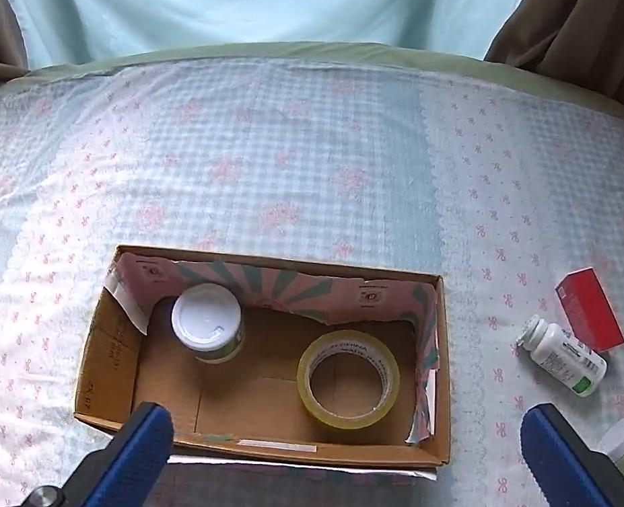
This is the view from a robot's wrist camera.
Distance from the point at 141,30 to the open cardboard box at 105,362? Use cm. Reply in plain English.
91.5 cm or so.
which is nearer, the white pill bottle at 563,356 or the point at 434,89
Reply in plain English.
Should be the white pill bottle at 563,356.
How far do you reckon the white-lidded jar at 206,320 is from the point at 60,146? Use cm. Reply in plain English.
About 46.7 cm apart.
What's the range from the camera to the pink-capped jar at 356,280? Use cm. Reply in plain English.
The camera can't see the pink-capped jar from here.
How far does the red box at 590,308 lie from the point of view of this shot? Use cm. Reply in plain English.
The camera is 38.9 cm from the red box at 590,308.
